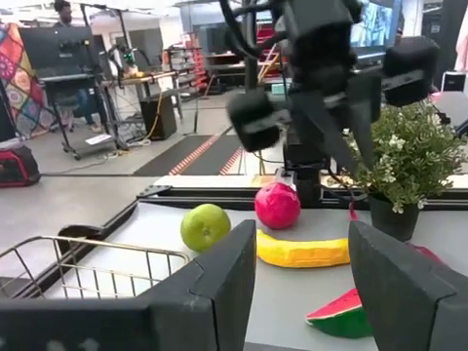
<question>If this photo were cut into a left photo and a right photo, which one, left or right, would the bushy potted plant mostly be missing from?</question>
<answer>Left.</answer>
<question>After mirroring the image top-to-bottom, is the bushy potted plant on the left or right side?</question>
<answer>Right.</answer>
